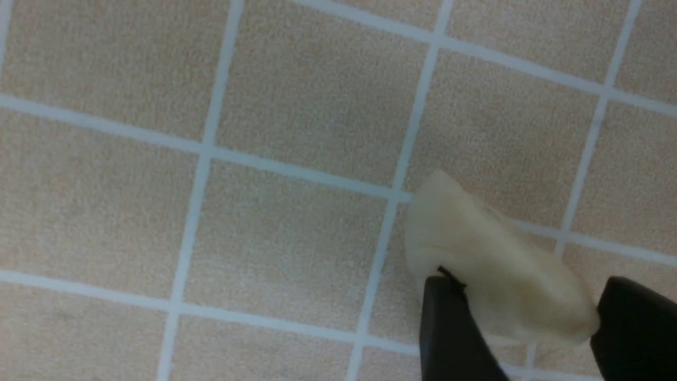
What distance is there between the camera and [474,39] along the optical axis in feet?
0.392

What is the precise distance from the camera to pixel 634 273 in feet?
0.447

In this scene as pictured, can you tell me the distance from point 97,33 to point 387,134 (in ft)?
0.230

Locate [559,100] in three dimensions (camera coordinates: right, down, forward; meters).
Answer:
(0.057, -0.025, 0.125)

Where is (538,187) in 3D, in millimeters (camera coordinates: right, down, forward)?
(52, -3, 128)

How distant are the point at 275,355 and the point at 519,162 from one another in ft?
0.267

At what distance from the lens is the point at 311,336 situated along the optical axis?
0.409 feet

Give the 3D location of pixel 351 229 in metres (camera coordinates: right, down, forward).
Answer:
(0.002, 0.009, 0.122)

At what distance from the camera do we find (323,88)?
116mm

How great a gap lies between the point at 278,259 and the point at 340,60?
2.03 inches

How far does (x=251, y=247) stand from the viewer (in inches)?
4.69

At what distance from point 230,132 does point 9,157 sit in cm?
4.9

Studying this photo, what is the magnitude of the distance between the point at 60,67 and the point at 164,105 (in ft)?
0.076

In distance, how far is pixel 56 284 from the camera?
113mm

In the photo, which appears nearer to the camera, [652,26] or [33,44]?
[33,44]

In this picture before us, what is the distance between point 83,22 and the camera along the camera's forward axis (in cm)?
10.6

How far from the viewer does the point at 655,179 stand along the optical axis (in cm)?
13.3

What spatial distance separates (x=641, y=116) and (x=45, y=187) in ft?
0.495

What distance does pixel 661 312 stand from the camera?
9.8 centimetres

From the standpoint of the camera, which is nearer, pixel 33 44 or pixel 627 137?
pixel 33 44

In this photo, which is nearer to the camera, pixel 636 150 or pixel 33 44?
pixel 33 44
